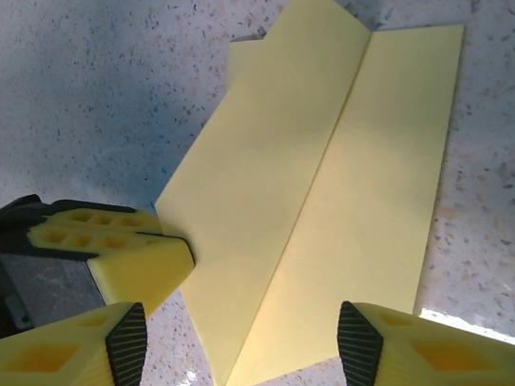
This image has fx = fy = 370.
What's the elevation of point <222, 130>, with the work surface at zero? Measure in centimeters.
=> 2.3 cm
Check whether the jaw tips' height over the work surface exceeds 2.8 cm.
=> Yes
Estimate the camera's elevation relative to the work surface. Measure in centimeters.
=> 12.7 cm
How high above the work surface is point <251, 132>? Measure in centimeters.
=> 1.6 cm
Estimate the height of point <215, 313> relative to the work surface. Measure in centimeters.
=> 1.9 cm
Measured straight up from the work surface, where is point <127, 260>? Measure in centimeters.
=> 6.1 cm
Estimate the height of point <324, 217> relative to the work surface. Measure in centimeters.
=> 0.0 cm
